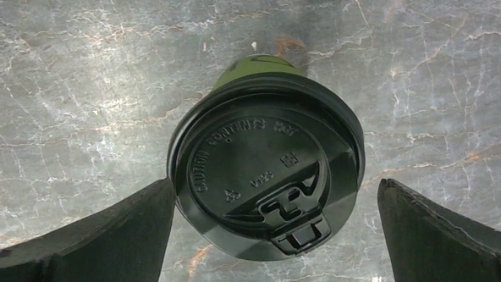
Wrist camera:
distance, fingertips to the black lid - 1.0 centimeters
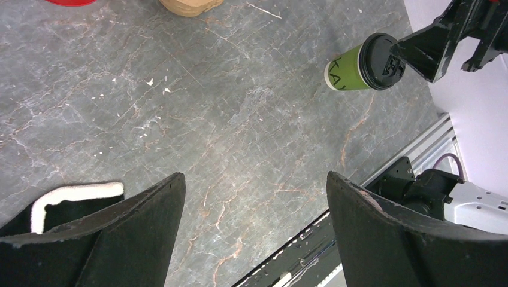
distance, fingertips to the cup seen at <365, 69> - 33.5 centimeters
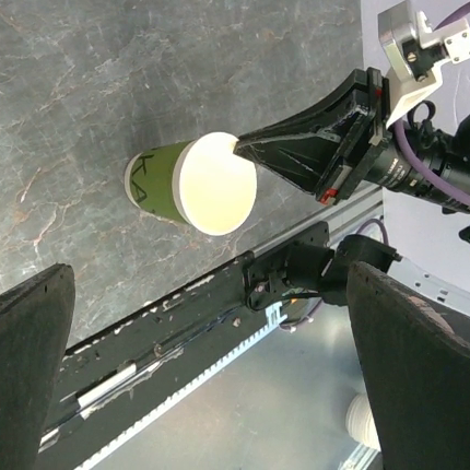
distance, fingertips to the cup - 24.0 centimeters
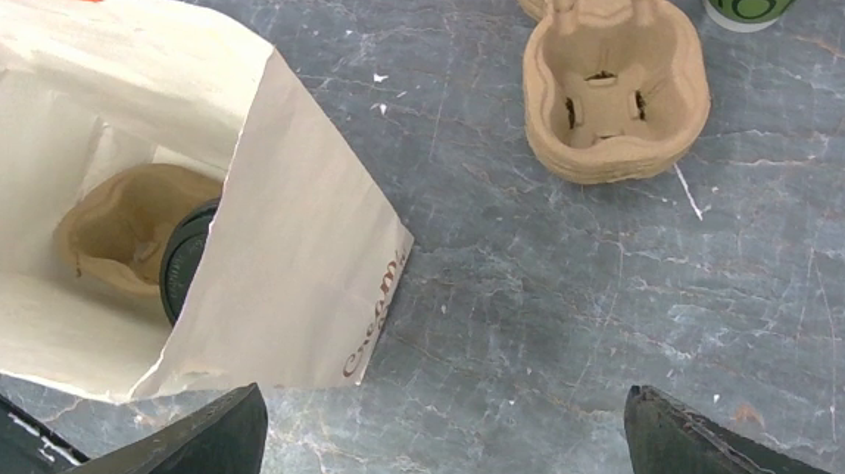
distance, fingertips to the black lid seen at <186, 245> - 22.4 centimeters
